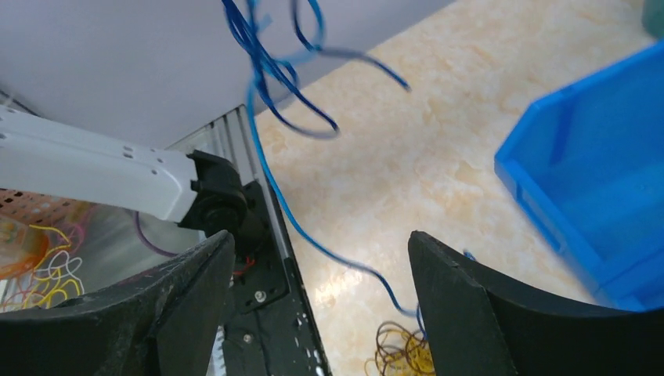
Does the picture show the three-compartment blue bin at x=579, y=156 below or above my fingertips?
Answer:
above
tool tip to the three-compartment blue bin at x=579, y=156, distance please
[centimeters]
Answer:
36.4
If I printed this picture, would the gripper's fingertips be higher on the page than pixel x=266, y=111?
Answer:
no
